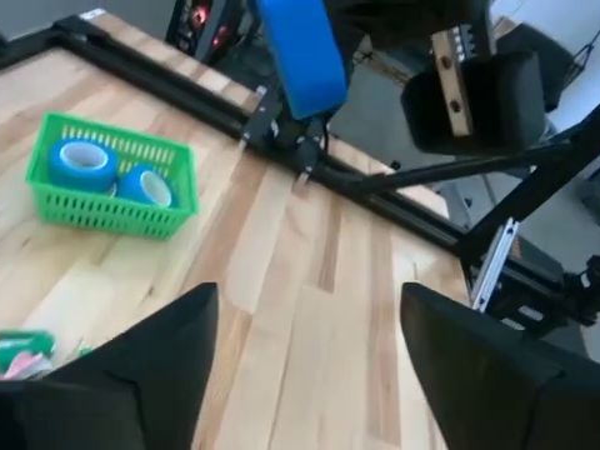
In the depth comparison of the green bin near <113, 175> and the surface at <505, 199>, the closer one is the green bin near <113, 175>.
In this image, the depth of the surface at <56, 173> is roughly 14.1 inches.
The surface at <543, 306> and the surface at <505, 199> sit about 9.2 inches from each other.
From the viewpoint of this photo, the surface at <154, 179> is 16.7 inches away.
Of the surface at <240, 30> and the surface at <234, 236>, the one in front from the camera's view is the surface at <234, 236>.
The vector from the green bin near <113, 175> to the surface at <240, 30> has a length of 102.2 inches.
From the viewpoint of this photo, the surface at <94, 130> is 16.3 inches away.
